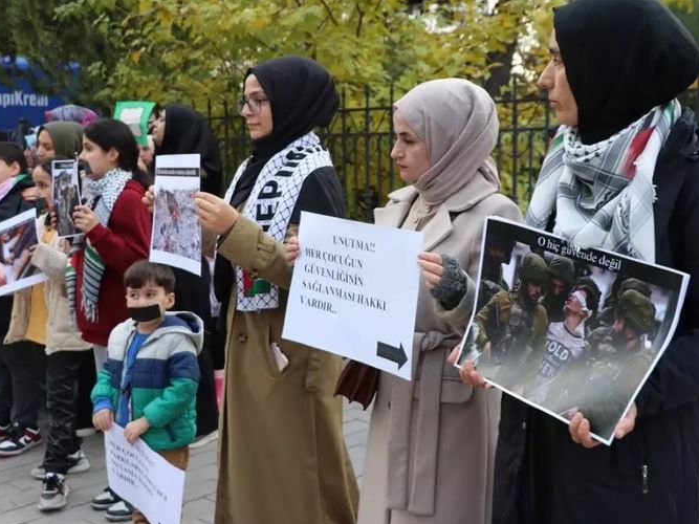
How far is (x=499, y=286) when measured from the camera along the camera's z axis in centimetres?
211

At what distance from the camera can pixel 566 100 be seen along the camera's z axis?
6.68ft

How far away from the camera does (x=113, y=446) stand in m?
3.72

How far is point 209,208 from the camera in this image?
9.58 feet

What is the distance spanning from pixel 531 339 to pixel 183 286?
3.26 m

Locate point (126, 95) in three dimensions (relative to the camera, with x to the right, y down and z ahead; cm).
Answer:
(-195, -145, 779)

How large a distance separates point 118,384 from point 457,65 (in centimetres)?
403

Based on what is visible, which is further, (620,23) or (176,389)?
(176,389)

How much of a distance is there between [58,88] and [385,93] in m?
3.46

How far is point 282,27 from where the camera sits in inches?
252

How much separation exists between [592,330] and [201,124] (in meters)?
3.59

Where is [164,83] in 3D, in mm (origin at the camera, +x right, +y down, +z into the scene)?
(-1587, -1529, 7653)

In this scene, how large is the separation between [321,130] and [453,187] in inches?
174

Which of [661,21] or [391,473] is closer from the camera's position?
[661,21]

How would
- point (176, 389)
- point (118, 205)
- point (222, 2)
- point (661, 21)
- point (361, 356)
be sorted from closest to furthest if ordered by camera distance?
1. point (661, 21)
2. point (361, 356)
3. point (176, 389)
4. point (118, 205)
5. point (222, 2)

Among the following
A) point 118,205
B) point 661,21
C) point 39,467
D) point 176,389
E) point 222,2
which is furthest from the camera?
point 222,2

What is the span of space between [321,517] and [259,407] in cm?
49

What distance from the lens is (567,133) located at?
2112mm

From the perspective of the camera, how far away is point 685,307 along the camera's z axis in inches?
77.5

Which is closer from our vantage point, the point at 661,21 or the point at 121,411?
the point at 661,21

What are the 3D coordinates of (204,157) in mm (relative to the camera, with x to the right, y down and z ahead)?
(-845, -609, 5230)

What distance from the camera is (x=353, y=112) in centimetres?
682

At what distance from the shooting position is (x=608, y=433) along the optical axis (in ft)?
6.04
